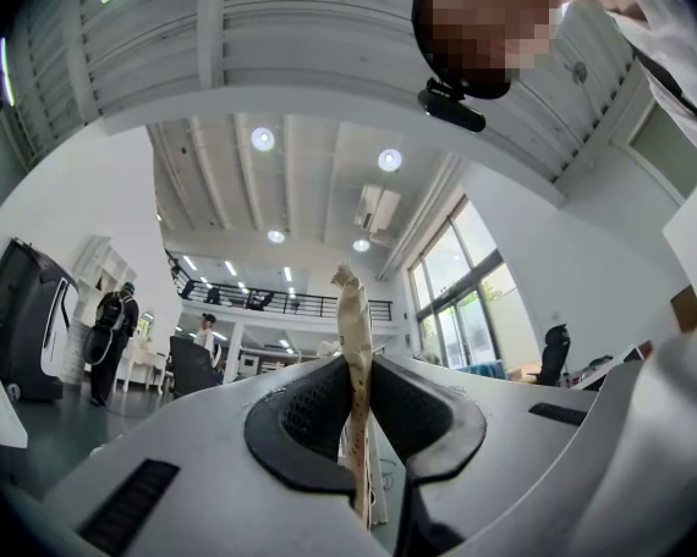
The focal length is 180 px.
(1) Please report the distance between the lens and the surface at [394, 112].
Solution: About 3.1 feet.
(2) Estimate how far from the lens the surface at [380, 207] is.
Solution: About 15.5 feet.
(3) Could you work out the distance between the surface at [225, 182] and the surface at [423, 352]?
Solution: About 24.7 feet.
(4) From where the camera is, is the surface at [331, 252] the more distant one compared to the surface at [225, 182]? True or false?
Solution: True.
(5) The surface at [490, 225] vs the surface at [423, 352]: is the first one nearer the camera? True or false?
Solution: True.
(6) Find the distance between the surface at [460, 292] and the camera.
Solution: About 12.1 feet.
